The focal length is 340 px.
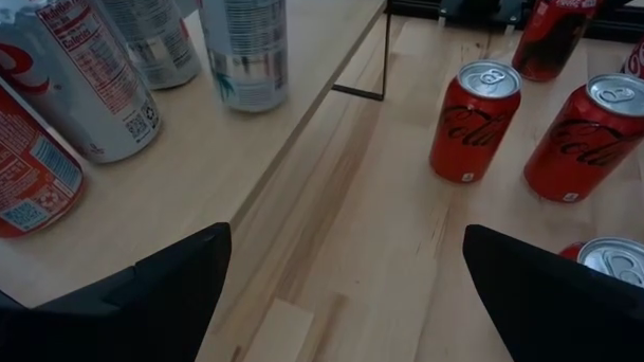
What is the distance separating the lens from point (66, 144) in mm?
259

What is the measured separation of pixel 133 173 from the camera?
238 mm

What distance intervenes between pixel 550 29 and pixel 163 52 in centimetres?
45.0

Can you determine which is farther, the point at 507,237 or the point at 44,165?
the point at 44,165

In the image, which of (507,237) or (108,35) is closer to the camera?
(507,237)

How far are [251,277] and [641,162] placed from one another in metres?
0.453

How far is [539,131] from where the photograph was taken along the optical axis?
427 millimetres

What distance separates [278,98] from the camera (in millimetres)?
259

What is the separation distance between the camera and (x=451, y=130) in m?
0.338

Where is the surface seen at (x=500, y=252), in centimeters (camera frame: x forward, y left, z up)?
(8.9, -4.7, -1.9)

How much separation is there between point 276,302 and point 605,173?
13.04 inches

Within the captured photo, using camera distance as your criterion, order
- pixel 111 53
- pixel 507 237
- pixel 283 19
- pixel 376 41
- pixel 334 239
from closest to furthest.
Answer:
pixel 507 237 < pixel 111 53 < pixel 283 19 < pixel 334 239 < pixel 376 41

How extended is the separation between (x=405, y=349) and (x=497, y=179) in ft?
0.714

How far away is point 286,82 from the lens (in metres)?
0.260

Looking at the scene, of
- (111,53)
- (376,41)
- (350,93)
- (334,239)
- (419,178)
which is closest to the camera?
(111,53)

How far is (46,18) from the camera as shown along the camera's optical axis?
17.0 cm

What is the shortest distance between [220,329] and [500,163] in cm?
35.3

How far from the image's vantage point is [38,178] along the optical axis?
0.195 m

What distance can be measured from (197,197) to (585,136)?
0.321 m

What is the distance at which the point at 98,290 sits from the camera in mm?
63

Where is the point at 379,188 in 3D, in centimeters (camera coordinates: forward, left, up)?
(39.3, -6.5, -0.9)

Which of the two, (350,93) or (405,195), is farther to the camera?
(350,93)

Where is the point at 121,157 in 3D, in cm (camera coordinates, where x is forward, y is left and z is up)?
(24.0, 14.2, 1.7)
